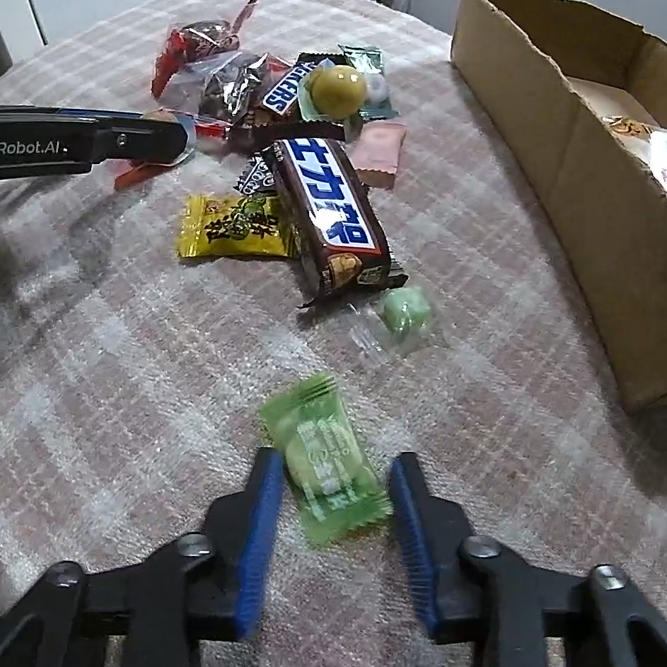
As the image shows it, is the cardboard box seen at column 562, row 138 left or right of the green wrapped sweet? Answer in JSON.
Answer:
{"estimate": "right"}
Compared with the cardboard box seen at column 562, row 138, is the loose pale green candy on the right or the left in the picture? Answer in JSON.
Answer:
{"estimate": "left"}
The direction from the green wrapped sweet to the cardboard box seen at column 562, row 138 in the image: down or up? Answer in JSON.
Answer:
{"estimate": "up"}
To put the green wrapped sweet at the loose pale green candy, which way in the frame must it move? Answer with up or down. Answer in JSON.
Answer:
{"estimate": "up"}
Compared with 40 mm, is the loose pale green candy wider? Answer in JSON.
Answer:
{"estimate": false}
